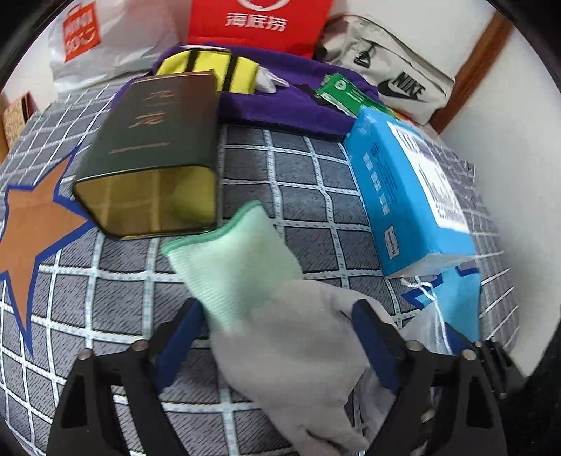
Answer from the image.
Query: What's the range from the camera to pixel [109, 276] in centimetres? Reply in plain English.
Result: 10.4 centimeters, roughly.
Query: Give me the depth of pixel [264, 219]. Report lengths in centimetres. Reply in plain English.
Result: It's about 13.5 centimeters away.
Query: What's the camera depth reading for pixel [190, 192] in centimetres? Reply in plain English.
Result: The camera is 9.6 centimeters from pixel [190, 192].
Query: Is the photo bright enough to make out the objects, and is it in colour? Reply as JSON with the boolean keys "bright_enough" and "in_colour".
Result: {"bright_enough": true, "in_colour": true}
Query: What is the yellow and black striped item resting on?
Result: The yellow and black striped item is resting on something purple that looks like fabric.
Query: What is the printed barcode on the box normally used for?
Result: It is scanned to identify the product, for example at a shop checkout.
